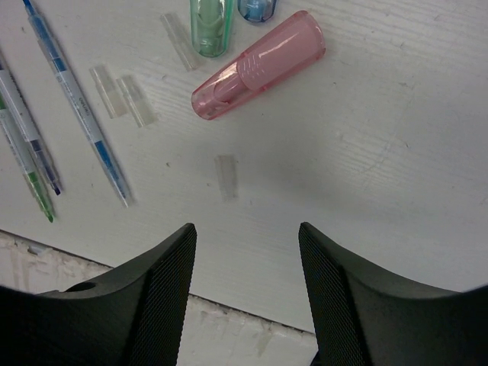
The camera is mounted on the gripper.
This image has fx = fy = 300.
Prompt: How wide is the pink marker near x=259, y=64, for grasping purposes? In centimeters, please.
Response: 2.4 centimeters

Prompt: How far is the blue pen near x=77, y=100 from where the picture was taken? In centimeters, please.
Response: 20.4 centimeters

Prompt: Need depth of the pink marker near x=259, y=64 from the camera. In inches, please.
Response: 6.6 inches

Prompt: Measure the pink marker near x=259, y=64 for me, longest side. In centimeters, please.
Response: 8.5 centimeters

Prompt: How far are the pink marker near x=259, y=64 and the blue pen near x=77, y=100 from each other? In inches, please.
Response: 5.1 inches

